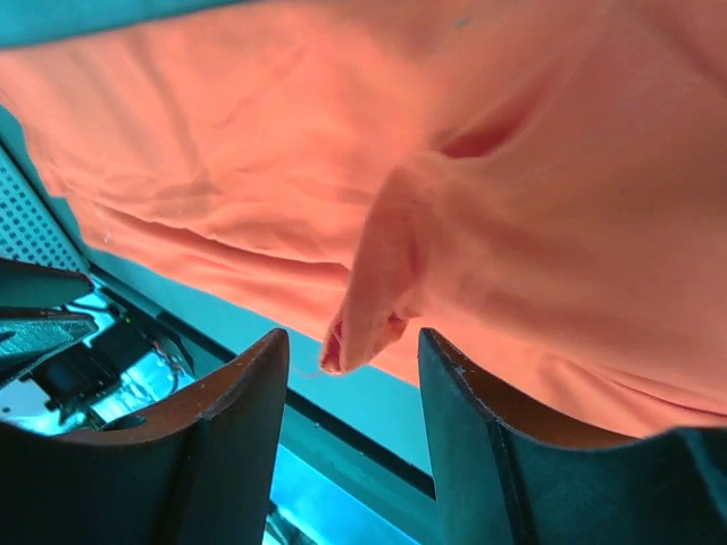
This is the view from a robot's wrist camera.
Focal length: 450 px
Input: Need the farther of the spot at column 207, row 154 and the spot at column 44, row 182 from the camera.
Output: the spot at column 44, row 182
Input: Quick sanity check: the spot at column 33, row 115 more than 61 centimetres out from the camera? Yes or no?
Output: no
Input: Tell me the distance between the camera and the spot at column 495, row 355. Don't use digits.
Output: nineteen centimetres
Input: How distant is the spot at column 207, row 154 from the spot at column 495, row 355? Don't use digits.
Output: eighteen centimetres
Input: Find the distance between the spot at column 385, row 464 and the camera. Don't use digits.
Output: thirty-nine centimetres
Input: How far does the spot at column 567, row 436 lie from the point of view of this shot? Don't use digits.
Output: seven centimetres
